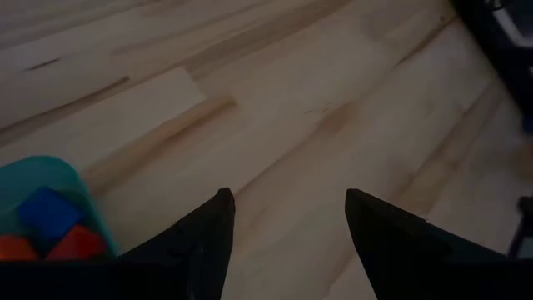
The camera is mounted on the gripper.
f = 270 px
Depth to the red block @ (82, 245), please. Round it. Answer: ~7 inches.
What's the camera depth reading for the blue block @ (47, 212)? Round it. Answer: ~7 inches.
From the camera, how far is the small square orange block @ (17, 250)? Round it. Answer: ~6 inches.
